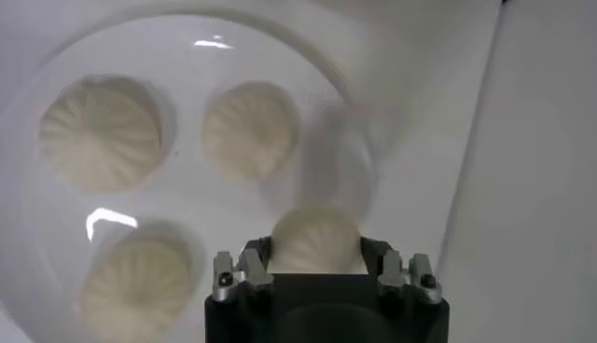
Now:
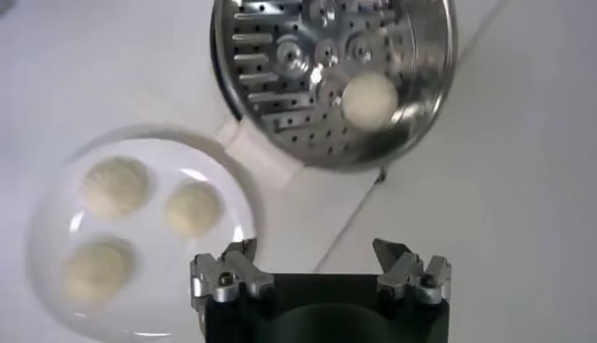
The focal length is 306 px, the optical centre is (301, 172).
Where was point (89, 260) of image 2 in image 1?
[116, 269]
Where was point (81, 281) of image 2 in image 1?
[117, 308]
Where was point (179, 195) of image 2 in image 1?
[217, 118]
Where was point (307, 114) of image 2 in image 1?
out of view
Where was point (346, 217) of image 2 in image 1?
[479, 76]
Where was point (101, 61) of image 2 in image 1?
out of view
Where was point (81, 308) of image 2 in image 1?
out of view
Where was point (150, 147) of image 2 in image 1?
[135, 44]
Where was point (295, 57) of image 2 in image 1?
out of view
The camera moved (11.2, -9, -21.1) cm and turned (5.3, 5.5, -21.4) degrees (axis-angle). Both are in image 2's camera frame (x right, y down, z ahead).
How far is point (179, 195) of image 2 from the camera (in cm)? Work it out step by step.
Same point in image 1: (217, 118)
Lens distortion: small
Without the rotation = (217, 118) rotated by (-5.3, -5.5, 21.4) degrees = (208, 113)
Disparity in y = 113 − 195 = -82 px
Pixels from centre = 113 − 172 = -59 px
Depth = (focal length × move down − pixels from centre × move ahead) / disparity = (306 × (-9) − (-59) × (-21.1)) / (-82) = (-2754 − 1244.9) / (-82) = -3998.9 / (-82) = 48.8 cm
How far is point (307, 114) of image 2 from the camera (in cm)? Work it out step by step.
Same point in image 1: out of view, so can't triangulate
Estimated depth ≈ 40.4 cm
